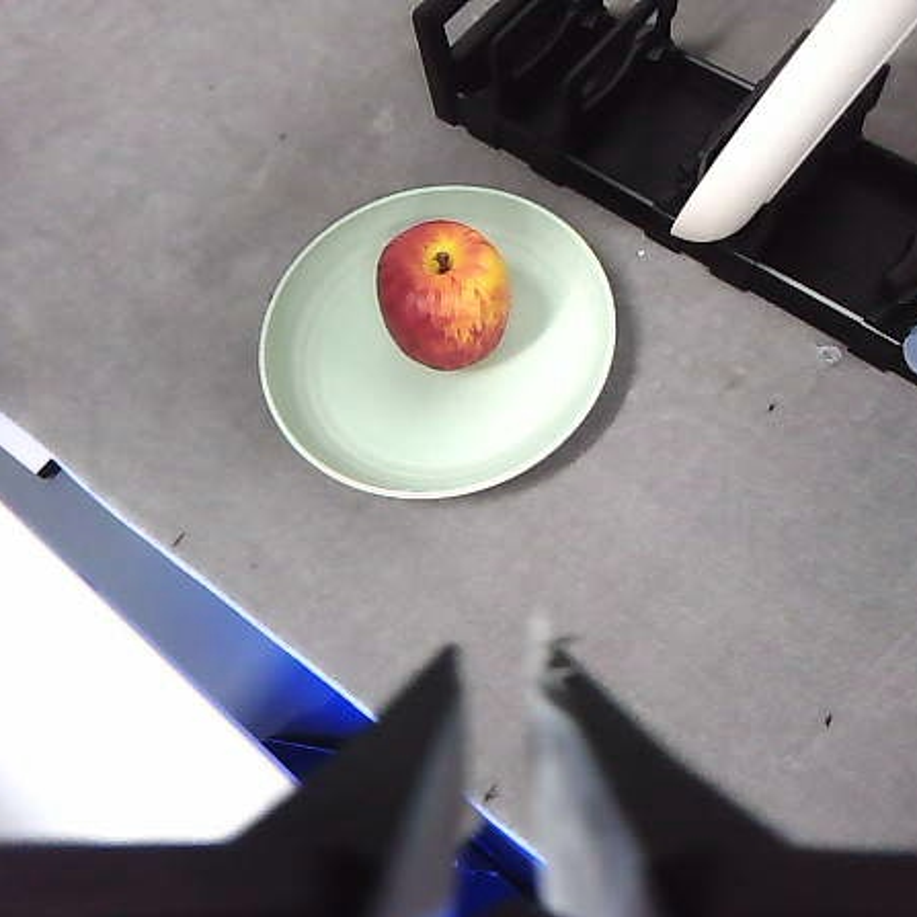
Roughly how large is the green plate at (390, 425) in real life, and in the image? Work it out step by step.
Real size: about 19.8 cm
Edge pixels: (261, 342), (614, 342)
Size in the image = 614 - 261 = 353 px
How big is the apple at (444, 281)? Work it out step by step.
Real size: about 7.7 cm
Edge pixels: (444, 220), (444, 368)
Size in the image = 368 - 220 = 148 px
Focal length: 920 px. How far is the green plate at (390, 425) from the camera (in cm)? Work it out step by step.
Distance = focal length * real size / size in the image = 920 * 19.8 / 353 = 51.6 cm
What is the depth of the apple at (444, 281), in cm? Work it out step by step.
Distance = focal length * real size / size in the image = 920 * 7.7 / 148 = 47.9 cm
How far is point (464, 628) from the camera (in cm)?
47.4
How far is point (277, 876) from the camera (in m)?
0.055
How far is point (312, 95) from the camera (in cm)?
62.0
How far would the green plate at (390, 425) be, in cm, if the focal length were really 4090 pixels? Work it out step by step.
Distance = focal length * real size / size in the image = 4090 * 19.8 / 353 = 229.4 cm
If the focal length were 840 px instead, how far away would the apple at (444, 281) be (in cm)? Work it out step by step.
Distance = focal length * real size / size in the image = 840 * 7.7 / 148 = 43.7 cm
